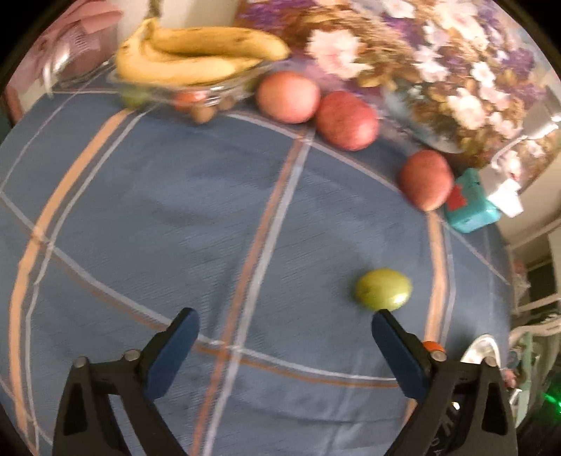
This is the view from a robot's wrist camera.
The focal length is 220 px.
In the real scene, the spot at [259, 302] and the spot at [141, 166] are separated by 17 cm, point to point.
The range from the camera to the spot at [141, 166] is 16 cm.
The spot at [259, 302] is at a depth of 16 cm.
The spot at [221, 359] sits 14 cm from the camera.
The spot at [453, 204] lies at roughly 26 cm from the camera.
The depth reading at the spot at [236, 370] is 14 cm.
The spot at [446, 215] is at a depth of 27 cm.
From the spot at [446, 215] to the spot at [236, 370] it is 36 cm.
